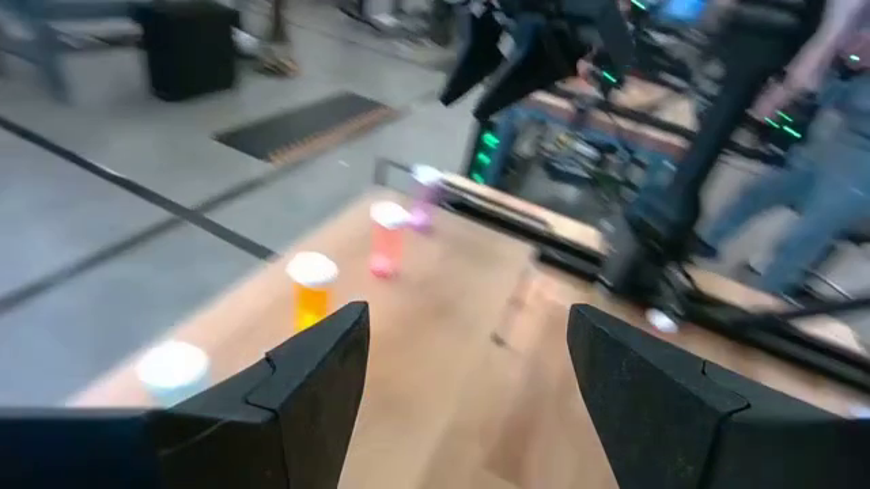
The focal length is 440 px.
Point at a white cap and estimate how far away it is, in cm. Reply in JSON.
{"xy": [313, 270], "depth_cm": 29.1}
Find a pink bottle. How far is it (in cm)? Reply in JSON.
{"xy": [390, 218], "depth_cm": 36.6}
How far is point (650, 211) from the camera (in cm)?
64.6
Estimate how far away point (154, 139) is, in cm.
248.1
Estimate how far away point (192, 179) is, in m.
2.23
